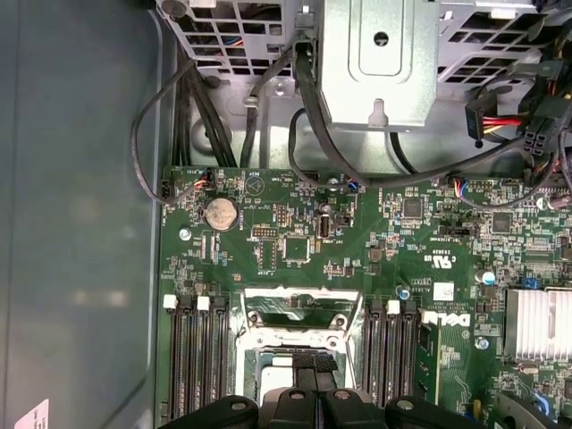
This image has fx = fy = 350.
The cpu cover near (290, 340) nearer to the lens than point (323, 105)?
No.
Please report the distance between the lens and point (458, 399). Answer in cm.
Somewhere near 22.9 cm.
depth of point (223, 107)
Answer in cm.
Around 24.7 cm.
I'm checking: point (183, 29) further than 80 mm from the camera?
Yes.
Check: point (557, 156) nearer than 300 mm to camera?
Yes.
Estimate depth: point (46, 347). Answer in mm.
Depth: 127 mm.
